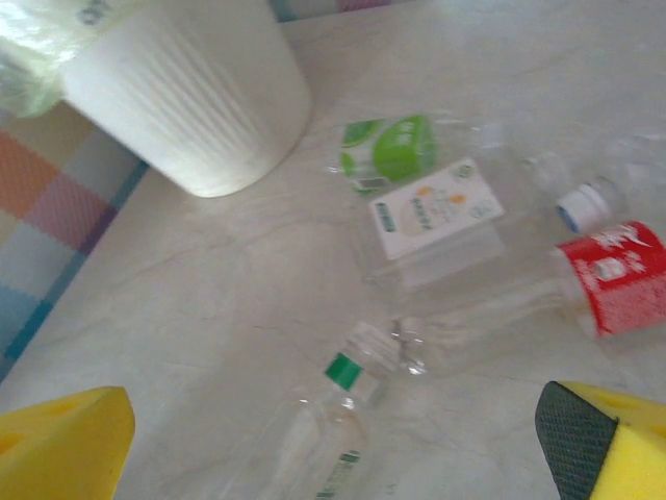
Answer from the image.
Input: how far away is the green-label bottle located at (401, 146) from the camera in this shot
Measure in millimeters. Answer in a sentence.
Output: The green-label bottle located at (401, 146) lies at roughly 348 millimeters from the camera.
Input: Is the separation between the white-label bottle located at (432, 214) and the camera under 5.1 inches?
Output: No.
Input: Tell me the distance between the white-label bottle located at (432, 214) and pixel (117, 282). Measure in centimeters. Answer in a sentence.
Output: distance from the white-label bottle located at (432, 214) to pixel (117, 282) is roughly 41.6 centimeters
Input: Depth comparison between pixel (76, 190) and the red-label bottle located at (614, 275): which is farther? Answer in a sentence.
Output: Comparing the red-label bottle located at (614, 275) and pixel (76, 190), the more distant object is pixel (76, 190).
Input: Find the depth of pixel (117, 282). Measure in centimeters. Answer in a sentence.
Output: Along the camera's viewing axis, pixel (117, 282) is 52.2 centimeters out.
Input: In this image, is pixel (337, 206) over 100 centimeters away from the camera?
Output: No.
